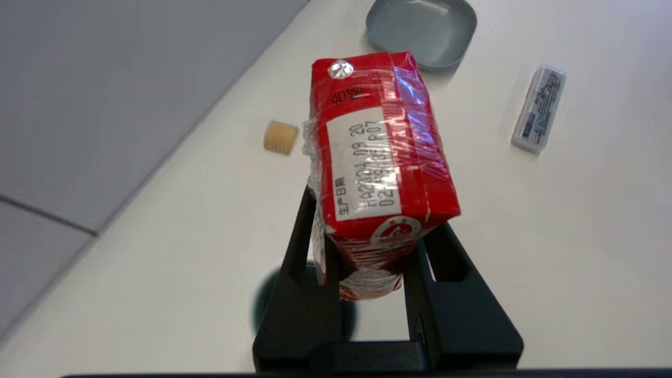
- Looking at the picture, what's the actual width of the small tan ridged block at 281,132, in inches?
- approx. 1.3 in
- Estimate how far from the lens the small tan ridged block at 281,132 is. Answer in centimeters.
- approx. 38.2 cm
